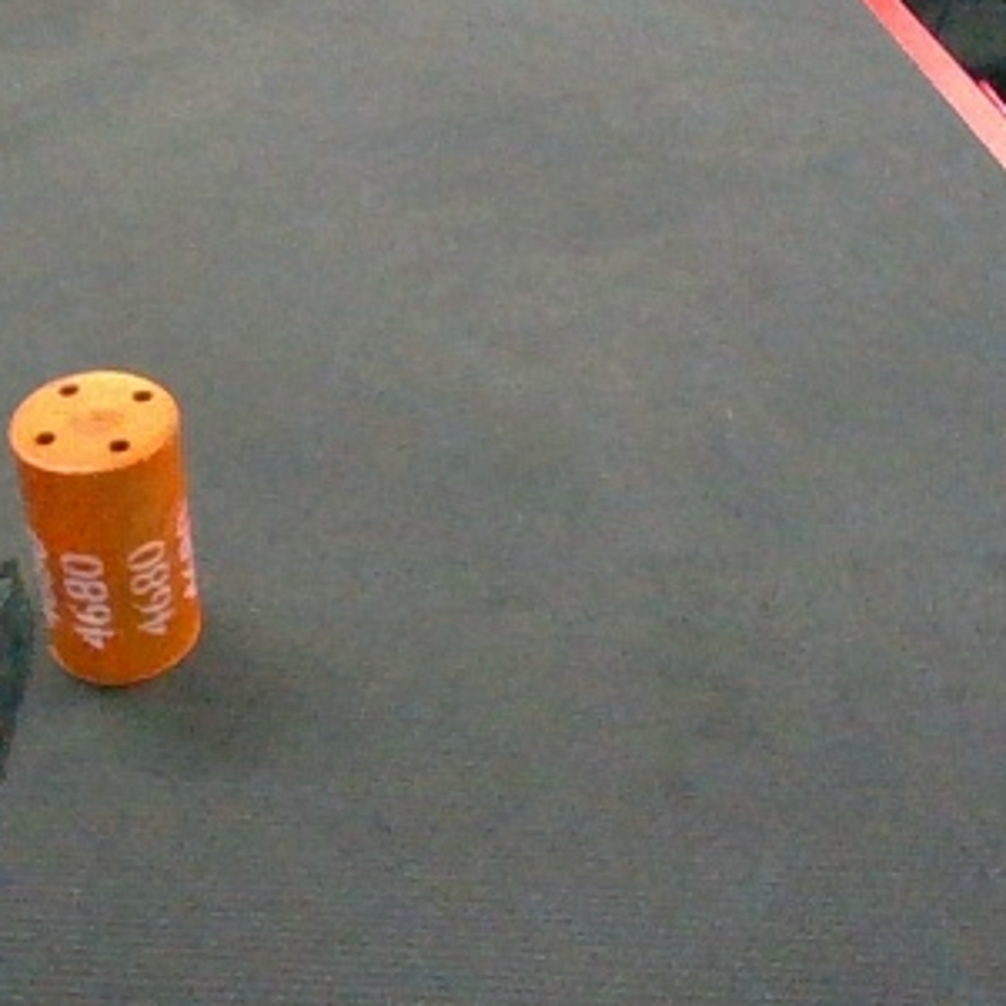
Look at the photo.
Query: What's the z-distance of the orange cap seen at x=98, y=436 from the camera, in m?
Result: 0.359 m, roughly.
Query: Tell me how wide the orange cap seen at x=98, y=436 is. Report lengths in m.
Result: That'd be about 0.044 m.
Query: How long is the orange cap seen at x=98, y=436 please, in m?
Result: Looks like 0.091 m.
